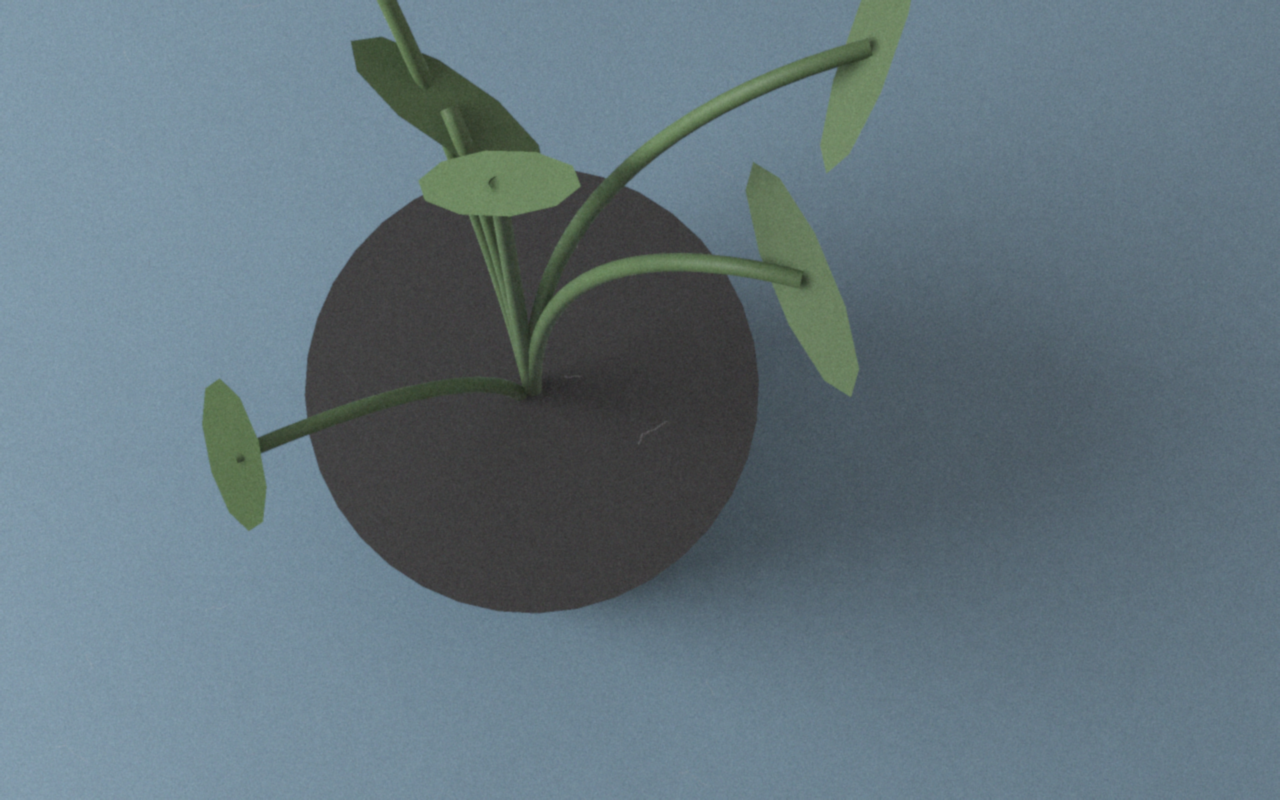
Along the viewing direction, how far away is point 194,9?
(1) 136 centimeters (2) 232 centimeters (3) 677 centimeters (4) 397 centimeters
(1)
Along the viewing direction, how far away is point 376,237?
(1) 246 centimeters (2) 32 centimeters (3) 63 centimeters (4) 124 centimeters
(4)
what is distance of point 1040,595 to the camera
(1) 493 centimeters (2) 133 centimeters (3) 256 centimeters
(2)
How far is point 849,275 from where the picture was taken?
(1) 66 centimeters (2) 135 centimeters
(2)
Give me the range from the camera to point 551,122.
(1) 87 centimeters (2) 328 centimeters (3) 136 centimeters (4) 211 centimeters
(3)
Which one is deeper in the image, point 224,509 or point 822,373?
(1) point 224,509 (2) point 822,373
(1)
